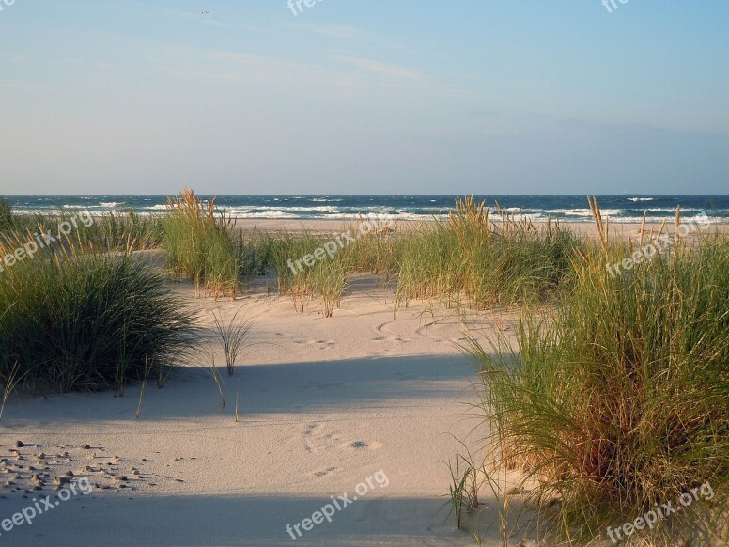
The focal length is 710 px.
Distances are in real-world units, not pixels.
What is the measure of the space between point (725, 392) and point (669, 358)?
0.24 meters

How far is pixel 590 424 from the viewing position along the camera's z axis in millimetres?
2958

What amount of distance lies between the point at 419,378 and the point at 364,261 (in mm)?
5179

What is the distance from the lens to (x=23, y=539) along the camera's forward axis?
2.90 meters

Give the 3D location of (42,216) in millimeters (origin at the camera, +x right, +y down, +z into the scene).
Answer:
(-5882, -1039, 12947)

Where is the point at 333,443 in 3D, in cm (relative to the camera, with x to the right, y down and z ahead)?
(-18, 96, 403)

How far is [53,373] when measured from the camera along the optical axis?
4799mm

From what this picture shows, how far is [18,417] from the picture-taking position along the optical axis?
14.3 feet

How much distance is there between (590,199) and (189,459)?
2470 millimetres

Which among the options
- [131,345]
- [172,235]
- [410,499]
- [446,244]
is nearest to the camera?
[410,499]

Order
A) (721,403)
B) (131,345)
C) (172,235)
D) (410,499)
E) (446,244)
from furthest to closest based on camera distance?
1. (172,235)
2. (446,244)
3. (131,345)
4. (410,499)
5. (721,403)

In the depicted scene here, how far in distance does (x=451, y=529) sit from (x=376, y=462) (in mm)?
793

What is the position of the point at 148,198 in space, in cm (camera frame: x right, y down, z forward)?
(-2169, -751, 7130)

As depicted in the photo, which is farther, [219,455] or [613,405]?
[219,455]

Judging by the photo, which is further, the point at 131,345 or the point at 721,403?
the point at 131,345

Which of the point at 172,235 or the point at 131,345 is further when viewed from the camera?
the point at 172,235

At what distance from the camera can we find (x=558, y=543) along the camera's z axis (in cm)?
282

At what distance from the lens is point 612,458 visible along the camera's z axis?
9.50ft

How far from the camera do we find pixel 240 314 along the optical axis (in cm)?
826

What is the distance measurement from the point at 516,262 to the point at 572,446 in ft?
16.4

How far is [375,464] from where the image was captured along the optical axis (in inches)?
146

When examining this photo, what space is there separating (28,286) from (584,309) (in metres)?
3.76

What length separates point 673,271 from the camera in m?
3.09
